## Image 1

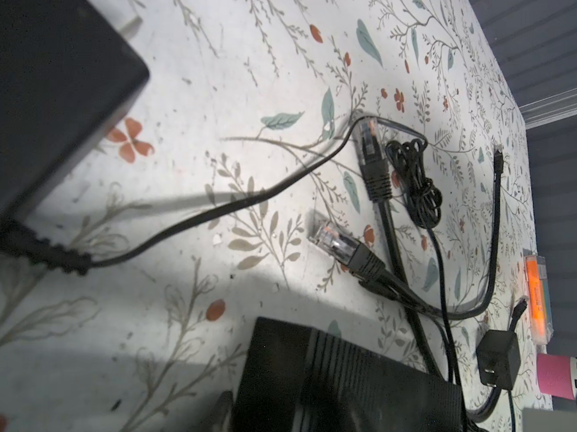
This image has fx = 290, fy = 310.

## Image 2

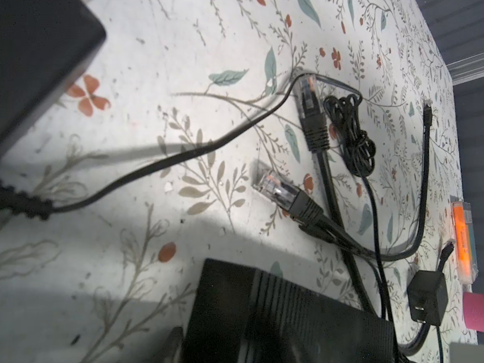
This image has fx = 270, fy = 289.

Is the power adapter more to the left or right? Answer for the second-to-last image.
right
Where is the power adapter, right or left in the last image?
right
